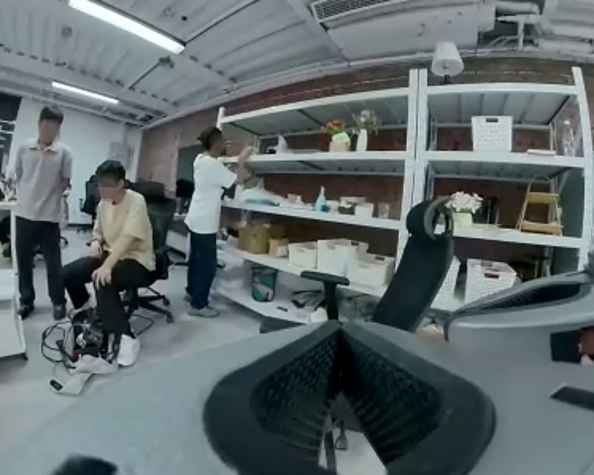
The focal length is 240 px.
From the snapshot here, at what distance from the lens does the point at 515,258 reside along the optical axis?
1335mm

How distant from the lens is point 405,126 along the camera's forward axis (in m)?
1.768

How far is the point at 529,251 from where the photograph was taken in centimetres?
125.8

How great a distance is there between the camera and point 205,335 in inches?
72.94

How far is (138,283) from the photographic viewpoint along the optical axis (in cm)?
163.5

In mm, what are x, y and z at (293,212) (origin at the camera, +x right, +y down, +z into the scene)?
(-32, -189, 1794)

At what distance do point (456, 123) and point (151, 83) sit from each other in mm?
4854

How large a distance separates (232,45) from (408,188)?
279.6cm

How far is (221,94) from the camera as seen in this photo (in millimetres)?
3303

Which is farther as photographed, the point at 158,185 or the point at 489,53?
the point at 158,185

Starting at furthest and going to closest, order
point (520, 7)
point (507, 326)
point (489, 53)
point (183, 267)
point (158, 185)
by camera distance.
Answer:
point (183, 267)
point (158, 185)
point (489, 53)
point (520, 7)
point (507, 326)

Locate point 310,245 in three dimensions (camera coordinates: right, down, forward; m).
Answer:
(0.104, 0.064, 1.899)

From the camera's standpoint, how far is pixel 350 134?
1.614 m

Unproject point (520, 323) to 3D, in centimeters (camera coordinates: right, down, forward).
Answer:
(11.2, 5.0, 9.1)

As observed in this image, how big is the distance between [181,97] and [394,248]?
4.886 meters

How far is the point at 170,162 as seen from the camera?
4.410 m

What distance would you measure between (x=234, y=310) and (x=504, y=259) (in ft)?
7.845

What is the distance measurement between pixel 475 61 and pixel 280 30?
202.9cm

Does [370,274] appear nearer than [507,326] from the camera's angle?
No

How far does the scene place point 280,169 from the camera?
2464 mm

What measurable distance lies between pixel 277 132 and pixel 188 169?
142.3cm

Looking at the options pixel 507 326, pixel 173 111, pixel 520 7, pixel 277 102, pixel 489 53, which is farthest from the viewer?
pixel 173 111

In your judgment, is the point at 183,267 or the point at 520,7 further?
the point at 183,267
